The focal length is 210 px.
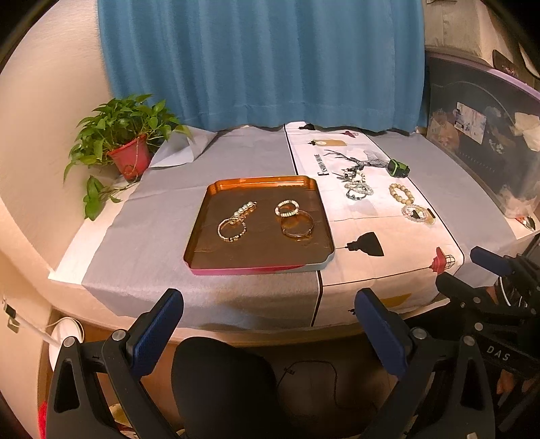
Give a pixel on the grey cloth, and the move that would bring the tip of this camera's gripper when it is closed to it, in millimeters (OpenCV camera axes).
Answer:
(159, 216), offset (-261, -65, 317)

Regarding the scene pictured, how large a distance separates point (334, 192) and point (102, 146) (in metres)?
0.603

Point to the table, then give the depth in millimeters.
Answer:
(189, 294), 307 millimeters

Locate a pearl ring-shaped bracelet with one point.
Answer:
[287, 208]

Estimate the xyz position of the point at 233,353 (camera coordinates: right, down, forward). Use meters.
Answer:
(-0.051, 0.181, 0.263)

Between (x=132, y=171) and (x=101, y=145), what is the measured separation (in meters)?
0.188

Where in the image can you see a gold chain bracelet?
(232, 230)

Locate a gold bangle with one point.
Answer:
(297, 225)

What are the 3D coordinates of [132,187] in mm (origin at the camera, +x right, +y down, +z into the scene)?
(-461, -142, 585)

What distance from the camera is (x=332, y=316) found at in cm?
36.3

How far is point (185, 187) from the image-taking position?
52.4 centimetres

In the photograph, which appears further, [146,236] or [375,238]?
[146,236]

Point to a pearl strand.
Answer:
[245,211]

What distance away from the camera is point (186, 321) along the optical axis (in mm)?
364

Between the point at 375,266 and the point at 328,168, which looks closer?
the point at 375,266

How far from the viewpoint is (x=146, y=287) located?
31.4cm

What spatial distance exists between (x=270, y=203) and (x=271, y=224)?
0.063 meters

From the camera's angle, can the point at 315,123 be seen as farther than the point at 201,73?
Yes

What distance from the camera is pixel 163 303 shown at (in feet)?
0.290

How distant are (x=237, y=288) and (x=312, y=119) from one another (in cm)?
70.2

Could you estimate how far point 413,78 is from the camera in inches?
19.89

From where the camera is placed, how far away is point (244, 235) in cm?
38.0

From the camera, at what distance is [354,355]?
2.045 feet
